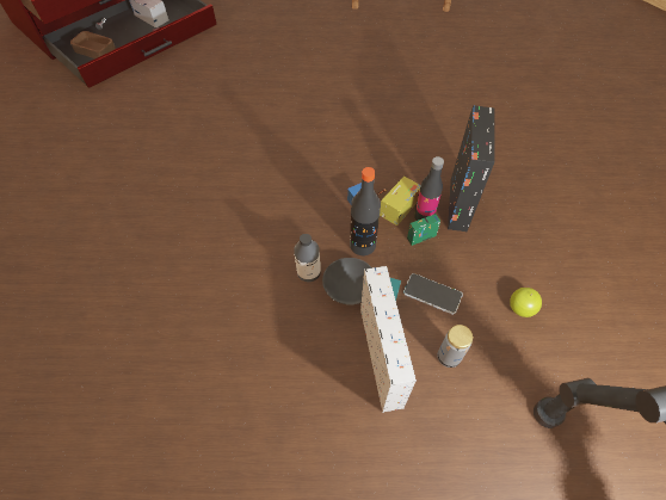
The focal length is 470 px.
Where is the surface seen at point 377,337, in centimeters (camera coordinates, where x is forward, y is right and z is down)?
(102.6, 9.9, 19.1)

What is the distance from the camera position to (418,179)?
1.52 meters

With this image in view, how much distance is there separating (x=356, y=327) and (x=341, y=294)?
105 mm

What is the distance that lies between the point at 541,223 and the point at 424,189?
0.40 meters

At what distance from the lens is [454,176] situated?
144.9 centimetres

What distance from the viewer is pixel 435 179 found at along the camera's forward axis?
1284 millimetres

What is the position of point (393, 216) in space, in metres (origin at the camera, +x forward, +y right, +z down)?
(1.401, 0.180, -0.097)

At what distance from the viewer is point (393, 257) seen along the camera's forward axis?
135.9 centimetres

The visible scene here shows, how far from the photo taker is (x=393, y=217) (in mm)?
1405

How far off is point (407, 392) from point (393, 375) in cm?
8.3

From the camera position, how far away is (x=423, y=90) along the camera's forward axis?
1764 mm

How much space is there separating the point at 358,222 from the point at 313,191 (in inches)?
12.07

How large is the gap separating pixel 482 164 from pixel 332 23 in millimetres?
1132

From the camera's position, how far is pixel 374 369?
1.16 meters

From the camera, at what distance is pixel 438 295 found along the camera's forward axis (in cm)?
127.8

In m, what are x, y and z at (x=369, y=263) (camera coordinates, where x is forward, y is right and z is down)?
(1.348, 0.106, 0.038)

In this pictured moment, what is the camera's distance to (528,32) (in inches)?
77.14
